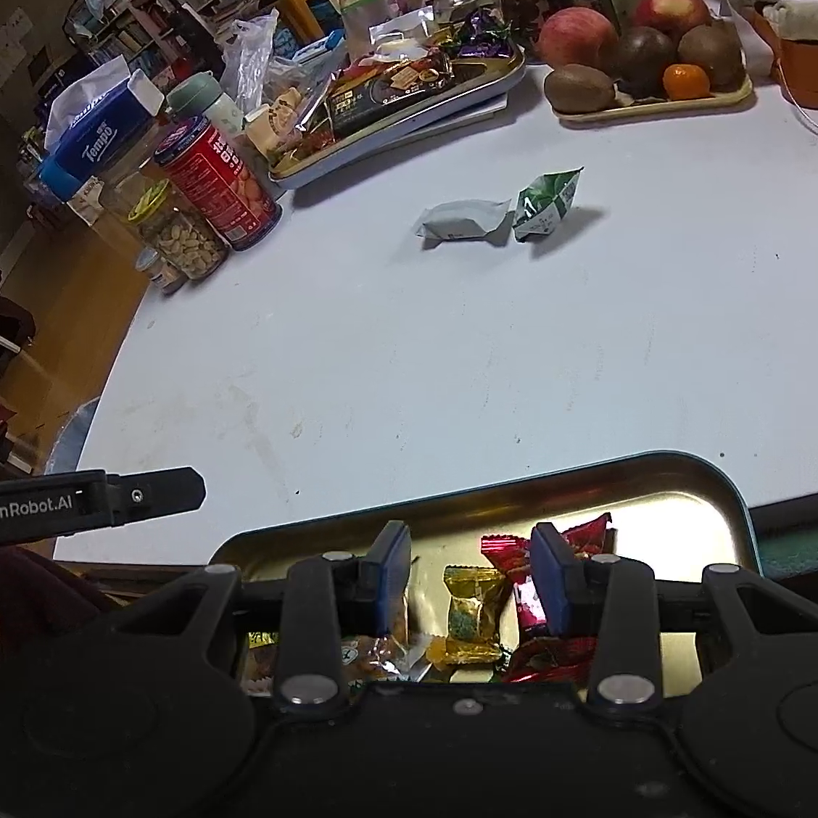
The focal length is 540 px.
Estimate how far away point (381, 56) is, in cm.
51.0
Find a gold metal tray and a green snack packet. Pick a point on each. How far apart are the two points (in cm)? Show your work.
Gold metal tray: at (677, 514), depth ≈ 23.5 cm
Green snack packet: at (544, 199), depth ≈ 35.8 cm
Difference across the image ≈ 19.8 cm
Depth difference = 35.8 - 23.5 = 12.3 cm
Total distance = √(difference across the image² + depth difference²) = √(19.8² + 12.3²) = 23.3 cm
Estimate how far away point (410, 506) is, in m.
0.268
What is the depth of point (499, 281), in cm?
37.6
